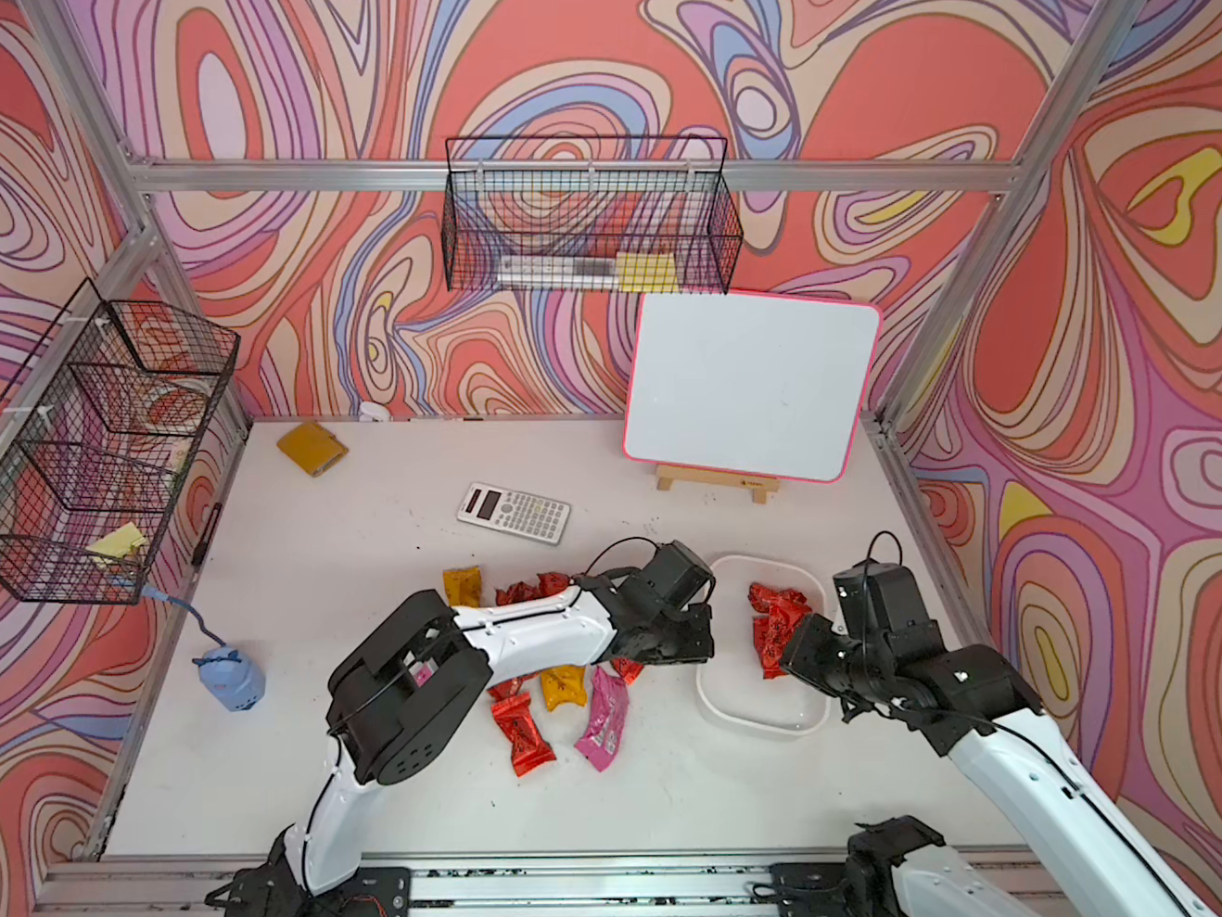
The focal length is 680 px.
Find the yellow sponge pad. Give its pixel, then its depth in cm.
(310, 445), 118.1 cm
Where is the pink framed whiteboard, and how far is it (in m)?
(759, 384), 1.042 m
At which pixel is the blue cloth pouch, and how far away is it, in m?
(238, 685), 0.857 m
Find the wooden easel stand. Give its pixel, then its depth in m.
(761, 489), 1.068 m
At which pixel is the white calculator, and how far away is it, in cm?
(502, 511), 108.2 cm
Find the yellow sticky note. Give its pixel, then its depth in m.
(127, 539), 0.729 m
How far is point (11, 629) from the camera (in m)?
0.730
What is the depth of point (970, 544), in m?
1.053
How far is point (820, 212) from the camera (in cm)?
98.4
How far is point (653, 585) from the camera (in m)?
0.717
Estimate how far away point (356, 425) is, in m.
1.222
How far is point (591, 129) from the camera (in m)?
0.893
